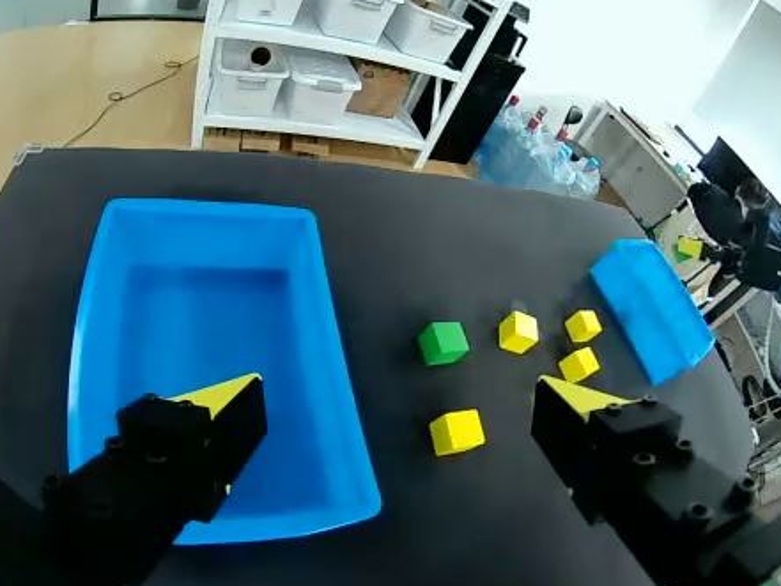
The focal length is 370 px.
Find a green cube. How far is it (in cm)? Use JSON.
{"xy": [441, 342], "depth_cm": 31.3}
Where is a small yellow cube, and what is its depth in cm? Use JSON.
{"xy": [579, 365], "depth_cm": 35.9}
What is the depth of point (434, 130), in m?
1.766
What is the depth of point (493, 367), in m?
0.348
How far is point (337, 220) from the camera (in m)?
0.396
